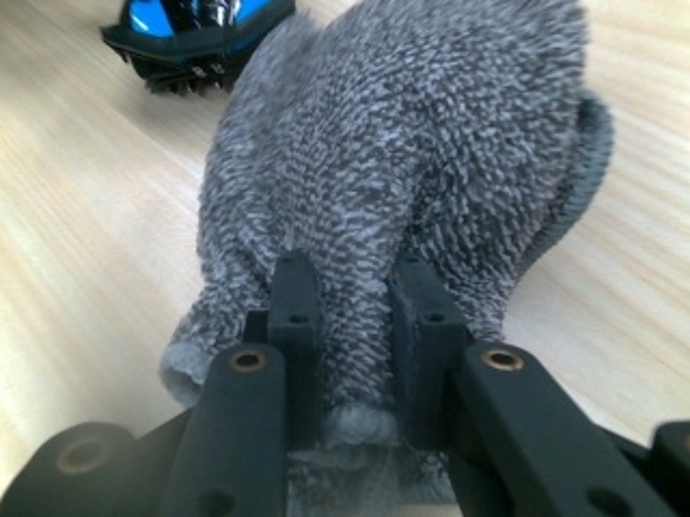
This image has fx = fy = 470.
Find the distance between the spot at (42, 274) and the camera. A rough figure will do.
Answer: 0.16 m
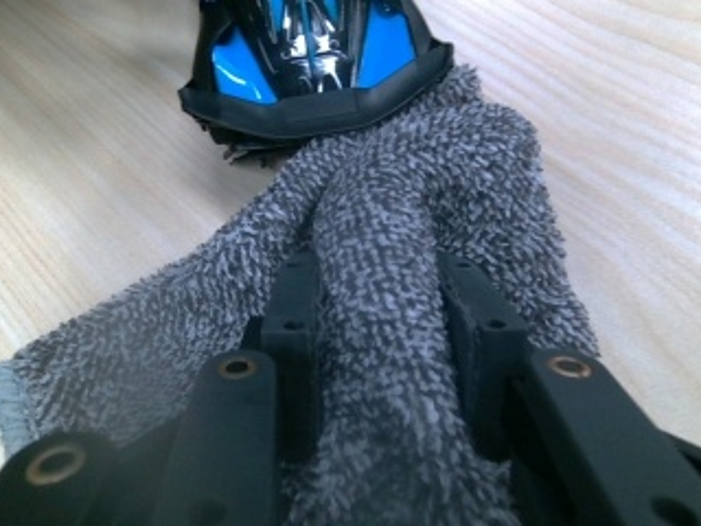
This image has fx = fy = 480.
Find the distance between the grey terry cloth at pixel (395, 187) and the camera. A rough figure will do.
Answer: 0.09 m
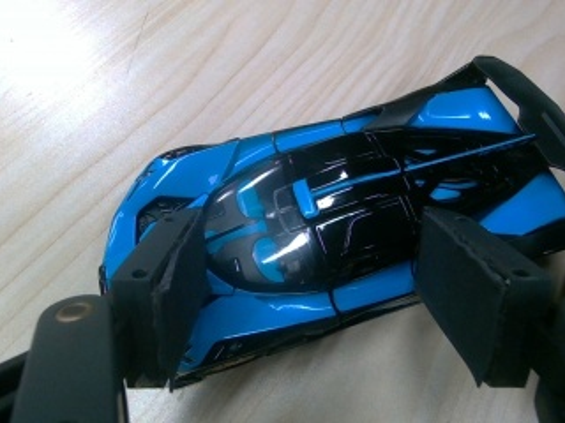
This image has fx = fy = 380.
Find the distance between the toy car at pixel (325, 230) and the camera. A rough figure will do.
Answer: 0.10 m
